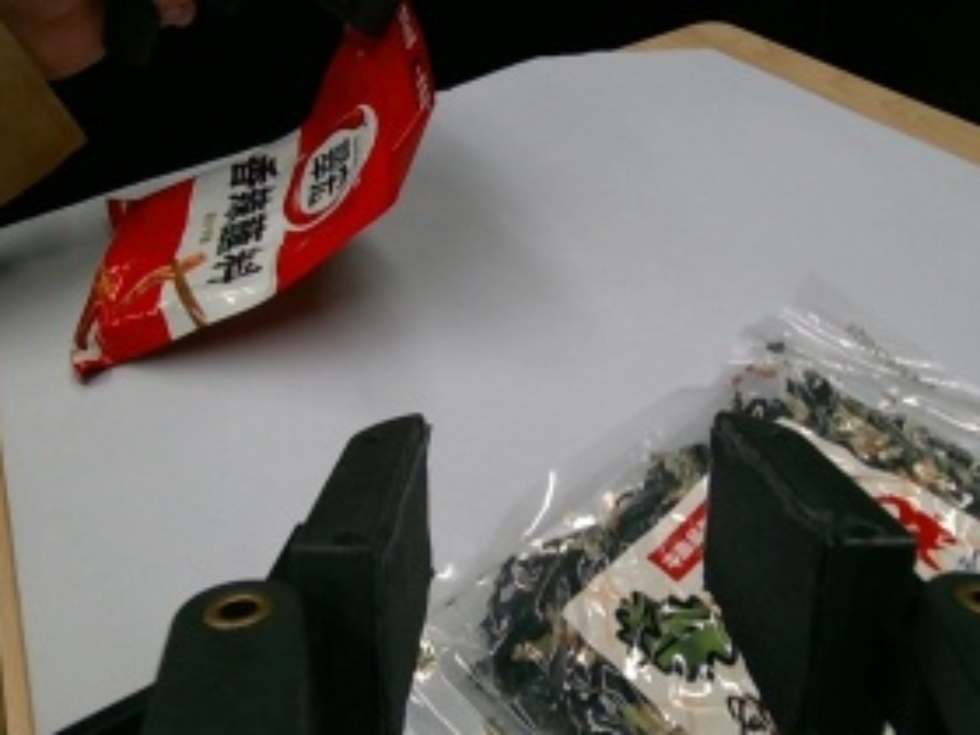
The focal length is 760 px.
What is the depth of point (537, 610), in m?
0.235
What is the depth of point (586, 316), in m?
0.357
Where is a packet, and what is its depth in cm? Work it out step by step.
Position in the image: (236, 229)
Edges: (74, 334), (429, 78)
Apparent span = √((429 - 74)² + (334 - 78)²) = 438 px
Physical span ≈ 21.4 cm
Distance = focal length × physical span / apparent span = 760 × 21.4 / 438 = 37.1 cm
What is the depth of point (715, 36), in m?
0.601
